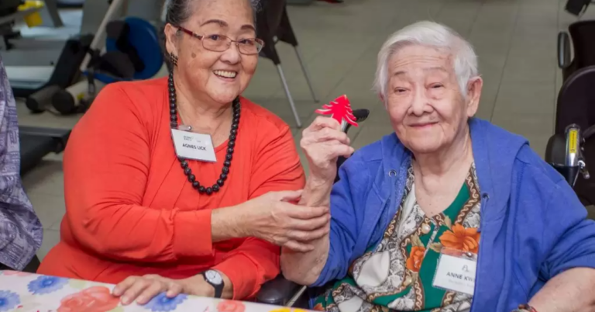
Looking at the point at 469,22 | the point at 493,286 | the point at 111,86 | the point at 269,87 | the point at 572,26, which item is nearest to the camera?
the point at 493,286

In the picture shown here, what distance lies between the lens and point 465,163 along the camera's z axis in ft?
5.38

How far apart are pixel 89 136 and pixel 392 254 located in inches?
33.2

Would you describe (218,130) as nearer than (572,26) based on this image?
Yes

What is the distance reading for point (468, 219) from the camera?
1.56 metres

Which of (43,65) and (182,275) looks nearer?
(182,275)

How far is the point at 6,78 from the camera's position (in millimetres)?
1765

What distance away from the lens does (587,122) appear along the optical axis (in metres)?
2.43

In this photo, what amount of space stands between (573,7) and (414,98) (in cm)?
558

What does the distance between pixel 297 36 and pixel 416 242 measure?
5.81m

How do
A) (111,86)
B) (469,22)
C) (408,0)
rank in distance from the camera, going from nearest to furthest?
(111,86) < (469,22) < (408,0)

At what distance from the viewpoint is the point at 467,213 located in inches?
61.5

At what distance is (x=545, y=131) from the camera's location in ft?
13.8

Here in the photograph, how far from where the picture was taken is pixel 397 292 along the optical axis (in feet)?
5.14

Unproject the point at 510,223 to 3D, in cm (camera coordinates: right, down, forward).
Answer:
(51, 16, 152)

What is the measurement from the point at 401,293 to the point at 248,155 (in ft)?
1.82

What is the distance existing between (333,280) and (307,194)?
343 millimetres

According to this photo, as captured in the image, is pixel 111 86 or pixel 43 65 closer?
pixel 111 86

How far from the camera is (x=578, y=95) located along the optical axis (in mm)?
2400

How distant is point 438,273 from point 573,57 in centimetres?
195

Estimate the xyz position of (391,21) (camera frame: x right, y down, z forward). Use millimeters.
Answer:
(1157, -1653, 7727)

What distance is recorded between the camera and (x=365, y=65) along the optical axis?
19.4 ft

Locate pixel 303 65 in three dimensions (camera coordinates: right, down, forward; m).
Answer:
(0.04, -0.70, 4.84)
